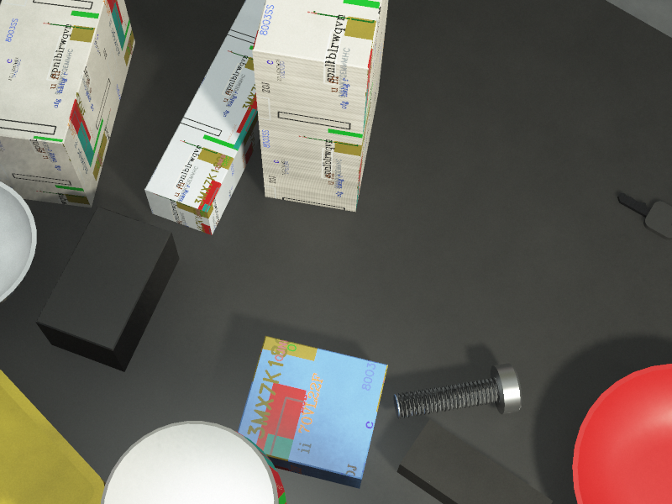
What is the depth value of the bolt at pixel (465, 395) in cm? 60.9 cm
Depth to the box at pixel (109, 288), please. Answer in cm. 61.0 cm
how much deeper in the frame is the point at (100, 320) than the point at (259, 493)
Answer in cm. 14.3 cm
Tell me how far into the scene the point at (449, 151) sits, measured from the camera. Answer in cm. 70.5 cm
